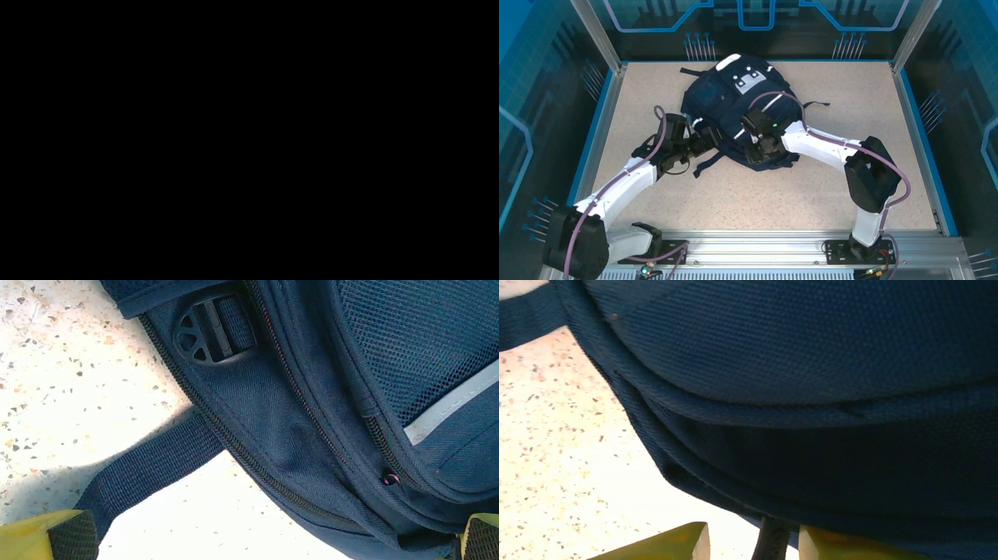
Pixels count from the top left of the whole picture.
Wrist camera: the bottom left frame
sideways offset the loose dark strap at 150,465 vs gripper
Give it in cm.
Left by 6.1 cm.

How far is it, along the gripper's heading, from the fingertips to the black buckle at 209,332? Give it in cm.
8.1 cm.

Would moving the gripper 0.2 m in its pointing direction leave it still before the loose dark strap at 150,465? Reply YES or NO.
NO.

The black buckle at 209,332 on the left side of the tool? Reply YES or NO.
YES.

